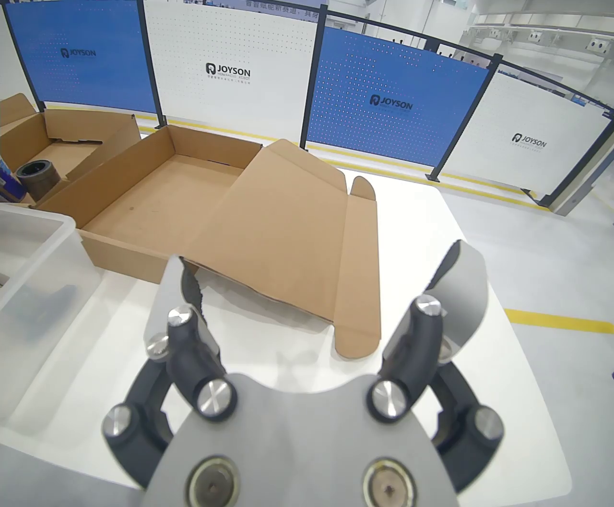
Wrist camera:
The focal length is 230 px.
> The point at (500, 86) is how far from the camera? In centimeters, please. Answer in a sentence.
The point at (500, 86) appears at a camera distance of 184.1 centimeters.
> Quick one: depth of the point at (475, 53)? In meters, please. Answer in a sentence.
In camera coordinates, the point at (475, 53) has a depth of 1.793 meters.
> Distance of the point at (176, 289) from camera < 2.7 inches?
No.
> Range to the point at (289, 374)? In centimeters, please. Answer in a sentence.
The point at (289, 374) appears at a camera distance of 25.2 centimeters.
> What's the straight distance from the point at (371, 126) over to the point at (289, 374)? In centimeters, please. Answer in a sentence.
Going straight from the point at (371, 126) to the point at (289, 374) covers 244.5 centimeters.
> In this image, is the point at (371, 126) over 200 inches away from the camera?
No.
